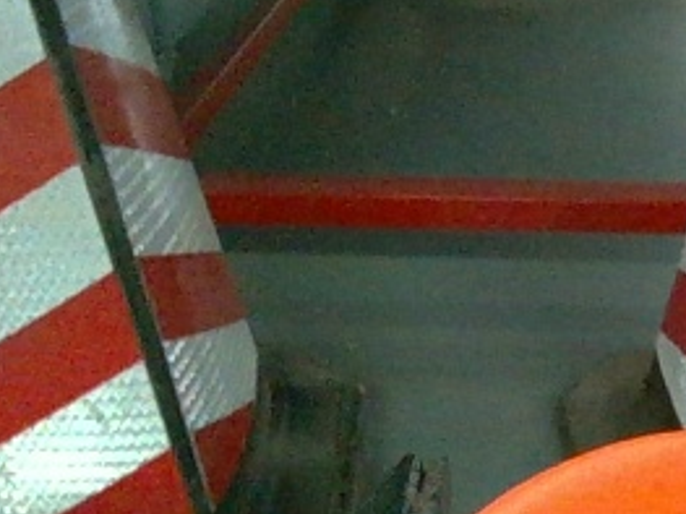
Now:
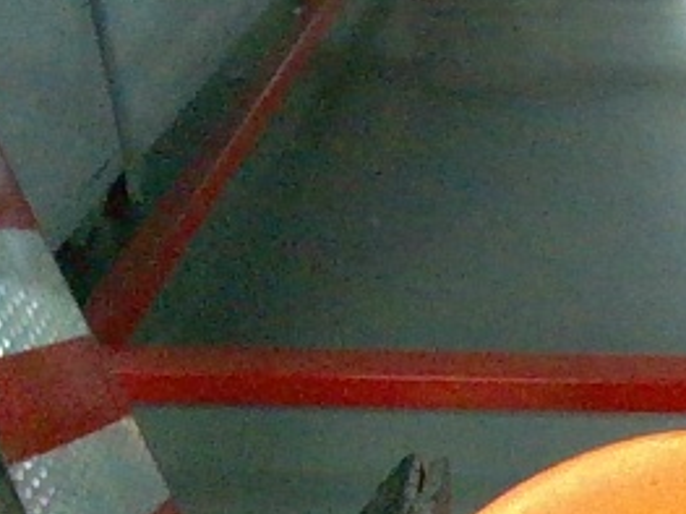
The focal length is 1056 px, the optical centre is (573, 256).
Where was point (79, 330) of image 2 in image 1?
[153, 65]
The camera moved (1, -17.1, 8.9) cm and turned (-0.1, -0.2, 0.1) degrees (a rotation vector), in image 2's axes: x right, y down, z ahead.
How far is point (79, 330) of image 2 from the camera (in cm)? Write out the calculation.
Match in image 1: (153, 65)
Lens distortion: small
With the camera's turn undone = (153, 65) rotated by (0.1, 0.2, -0.1) degrees = (157, 64)
Shift in y = 64 − 330 = -266 px
Pixels from centre = 64 − 256 = -192 px
Depth = (focal length × move down − pixels from centre × move ahead) ÷ shift = (1056 × (-17.1) − (-192) × 8.9) ÷ (-266) = (-18057.6 − (-1708.8)) ÷ (-266) = -16348.8 ÷ (-266) = 61.5 cm
